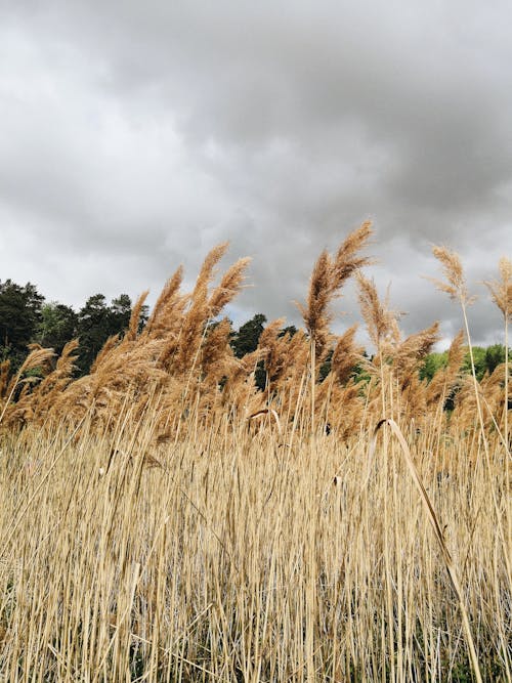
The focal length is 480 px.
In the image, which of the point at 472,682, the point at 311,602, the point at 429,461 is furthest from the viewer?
the point at 429,461

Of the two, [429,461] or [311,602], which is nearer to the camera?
[311,602]

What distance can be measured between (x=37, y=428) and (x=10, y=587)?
1.72m

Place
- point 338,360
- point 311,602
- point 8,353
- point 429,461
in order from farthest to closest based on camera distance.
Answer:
point 8,353, point 338,360, point 429,461, point 311,602

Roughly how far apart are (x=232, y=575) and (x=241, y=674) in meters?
0.54

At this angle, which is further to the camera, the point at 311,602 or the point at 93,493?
the point at 93,493

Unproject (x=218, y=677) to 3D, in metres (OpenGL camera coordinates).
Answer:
(-0.11, -0.97, -1.39)

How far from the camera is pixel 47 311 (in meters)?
41.5

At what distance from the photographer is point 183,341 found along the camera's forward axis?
85.2 inches

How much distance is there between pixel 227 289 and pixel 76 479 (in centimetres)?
120

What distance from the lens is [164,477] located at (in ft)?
7.24

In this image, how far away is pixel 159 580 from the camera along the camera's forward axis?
140 cm

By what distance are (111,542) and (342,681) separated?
0.91 metres

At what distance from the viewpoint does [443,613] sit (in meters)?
2.32

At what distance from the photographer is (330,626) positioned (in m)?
1.69

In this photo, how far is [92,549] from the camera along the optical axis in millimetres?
1630

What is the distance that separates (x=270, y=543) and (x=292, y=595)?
1.17ft

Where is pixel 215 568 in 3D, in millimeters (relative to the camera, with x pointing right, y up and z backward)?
(-136, -764, -1621)

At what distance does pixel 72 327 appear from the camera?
33406 millimetres

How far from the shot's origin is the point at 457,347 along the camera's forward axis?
4.12m

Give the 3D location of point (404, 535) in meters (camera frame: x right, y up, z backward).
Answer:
(0.61, -0.79, -1.97)

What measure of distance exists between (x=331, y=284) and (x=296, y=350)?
1885 millimetres

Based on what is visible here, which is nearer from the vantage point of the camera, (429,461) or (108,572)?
(108,572)
